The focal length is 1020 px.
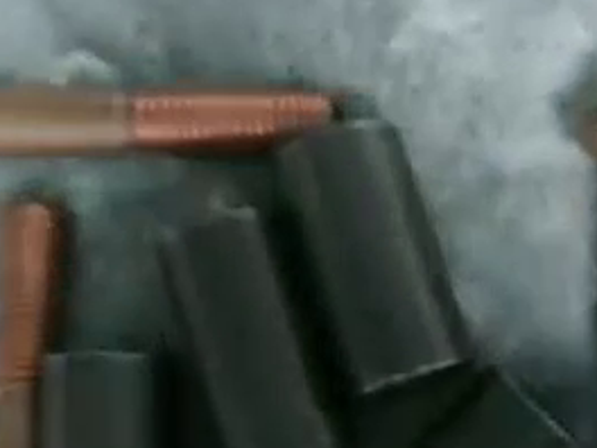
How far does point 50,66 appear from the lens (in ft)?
0.512

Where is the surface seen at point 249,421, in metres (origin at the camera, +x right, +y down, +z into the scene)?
(-0.006, 0.025, 0.127)

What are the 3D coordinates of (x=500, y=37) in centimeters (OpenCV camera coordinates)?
(2.8, -2.6, 14.2)

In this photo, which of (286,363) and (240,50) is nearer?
(286,363)

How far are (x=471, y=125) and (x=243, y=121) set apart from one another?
0.101ft

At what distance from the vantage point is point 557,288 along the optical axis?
0.436ft

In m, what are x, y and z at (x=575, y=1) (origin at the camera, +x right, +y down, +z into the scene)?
(0.038, -0.031, 0.141)

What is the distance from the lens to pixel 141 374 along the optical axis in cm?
13.2

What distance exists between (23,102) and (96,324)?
0.031 meters

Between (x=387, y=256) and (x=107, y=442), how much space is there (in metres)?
0.042

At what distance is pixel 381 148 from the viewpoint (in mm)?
134

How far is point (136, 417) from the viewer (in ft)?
0.429

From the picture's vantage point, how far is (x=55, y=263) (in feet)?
0.480

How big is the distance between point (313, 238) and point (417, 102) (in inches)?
1.02

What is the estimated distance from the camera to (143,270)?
0.146 meters

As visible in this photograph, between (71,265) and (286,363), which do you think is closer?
(286,363)

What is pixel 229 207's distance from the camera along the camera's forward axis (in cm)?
14.6

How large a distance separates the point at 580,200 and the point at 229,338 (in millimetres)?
50

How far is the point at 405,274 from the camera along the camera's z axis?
0.128 metres

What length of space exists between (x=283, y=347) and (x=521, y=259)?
0.112 ft
